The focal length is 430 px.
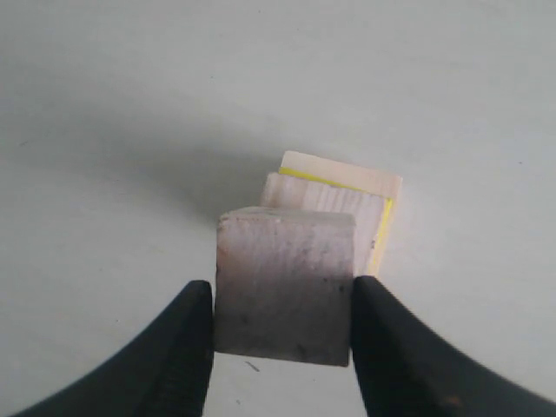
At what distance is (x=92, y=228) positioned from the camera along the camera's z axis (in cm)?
40.8

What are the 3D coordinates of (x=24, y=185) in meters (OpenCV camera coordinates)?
(-0.249, -0.006, 0.427)

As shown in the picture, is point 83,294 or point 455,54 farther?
point 83,294

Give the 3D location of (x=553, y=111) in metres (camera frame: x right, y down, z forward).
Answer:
(0.207, -0.060, 0.323)

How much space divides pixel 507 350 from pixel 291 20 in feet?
1.03

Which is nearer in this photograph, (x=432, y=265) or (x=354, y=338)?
(x=354, y=338)

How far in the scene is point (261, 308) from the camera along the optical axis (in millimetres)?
98

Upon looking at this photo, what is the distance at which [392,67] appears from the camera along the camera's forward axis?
35.1cm

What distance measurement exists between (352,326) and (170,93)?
1.082ft

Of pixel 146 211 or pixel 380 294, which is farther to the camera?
pixel 146 211

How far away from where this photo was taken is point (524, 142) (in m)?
0.33

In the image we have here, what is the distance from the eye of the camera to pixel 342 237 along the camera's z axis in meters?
0.11

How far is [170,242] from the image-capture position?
15.31 inches

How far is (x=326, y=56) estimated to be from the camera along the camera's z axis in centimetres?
36.4

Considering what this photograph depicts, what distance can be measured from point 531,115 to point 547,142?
0.075ft

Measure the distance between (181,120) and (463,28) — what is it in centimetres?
24.8

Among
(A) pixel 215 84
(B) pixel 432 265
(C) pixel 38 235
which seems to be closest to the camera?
(B) pixel 432 265

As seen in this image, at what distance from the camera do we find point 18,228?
0.43 meters

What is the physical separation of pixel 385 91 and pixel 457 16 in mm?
79

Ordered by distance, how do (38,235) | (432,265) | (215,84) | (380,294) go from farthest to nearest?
1. (38,235)
2. (215,84)
3. (432,265)
4. (380,294)

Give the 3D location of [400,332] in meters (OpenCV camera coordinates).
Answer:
(0.025, 0.028, 0.086)

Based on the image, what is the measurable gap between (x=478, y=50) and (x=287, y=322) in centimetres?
31.8

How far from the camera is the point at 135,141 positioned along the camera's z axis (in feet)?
1.32
